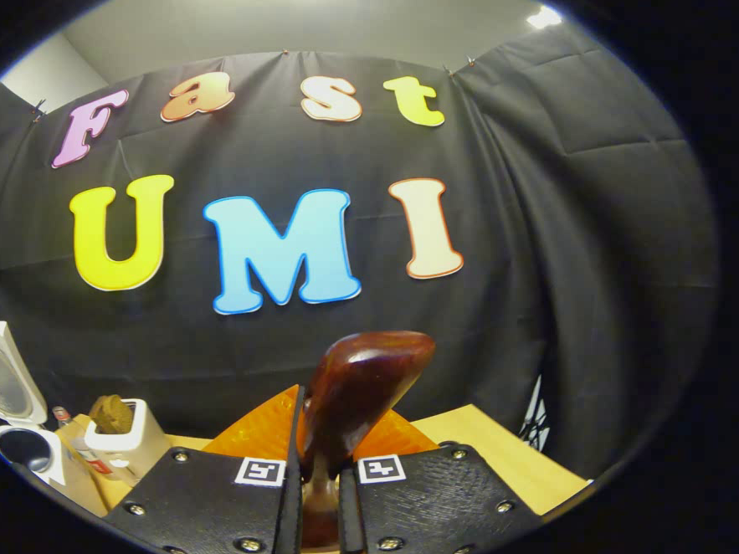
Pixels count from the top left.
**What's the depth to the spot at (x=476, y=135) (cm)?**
about 81.4 centimetres

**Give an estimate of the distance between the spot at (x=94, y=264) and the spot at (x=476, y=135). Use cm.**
about 128.3 centimetres

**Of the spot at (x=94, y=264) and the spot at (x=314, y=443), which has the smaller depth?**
the spot at (x=314, y=443)

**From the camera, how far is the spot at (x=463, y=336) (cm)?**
about 70.6 centimetres

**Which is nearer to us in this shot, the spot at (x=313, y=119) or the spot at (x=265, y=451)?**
the spot at (x=265, y=451)

